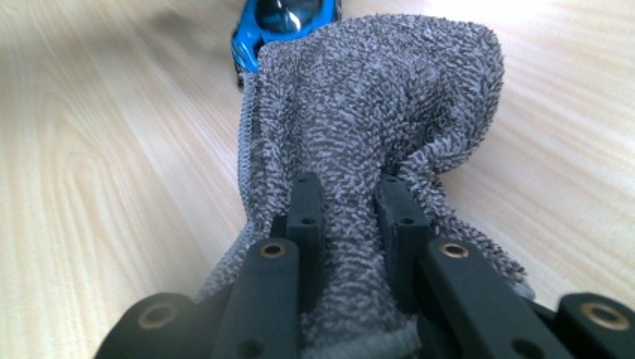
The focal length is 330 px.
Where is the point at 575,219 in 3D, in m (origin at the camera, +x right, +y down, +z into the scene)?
(0.105, 0.016, 0.131)

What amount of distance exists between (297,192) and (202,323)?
3.6 centimetres

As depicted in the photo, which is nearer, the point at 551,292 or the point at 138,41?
the point at 551,292

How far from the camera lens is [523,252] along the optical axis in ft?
0.419

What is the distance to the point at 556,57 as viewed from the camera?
180mm

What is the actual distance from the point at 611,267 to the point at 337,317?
117 millimetres

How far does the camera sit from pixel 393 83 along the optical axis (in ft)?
0.330

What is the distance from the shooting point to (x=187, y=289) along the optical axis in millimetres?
142

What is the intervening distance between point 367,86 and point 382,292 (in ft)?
0.199

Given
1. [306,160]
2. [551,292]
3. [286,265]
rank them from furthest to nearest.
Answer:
[551,292], [306,160], [286,265]

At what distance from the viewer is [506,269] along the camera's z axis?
0.254 ft

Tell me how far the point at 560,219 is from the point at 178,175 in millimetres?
182

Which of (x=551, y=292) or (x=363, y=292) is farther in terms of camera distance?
(x=551, y=292)

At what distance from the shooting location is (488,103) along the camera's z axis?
9.8 centimetres

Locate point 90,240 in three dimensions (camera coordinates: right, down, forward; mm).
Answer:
(-115, 31, 164)

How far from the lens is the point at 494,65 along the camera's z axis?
0.100 metres

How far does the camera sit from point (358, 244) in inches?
3.07

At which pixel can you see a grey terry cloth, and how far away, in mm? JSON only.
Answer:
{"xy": [375, 112], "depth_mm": 98}
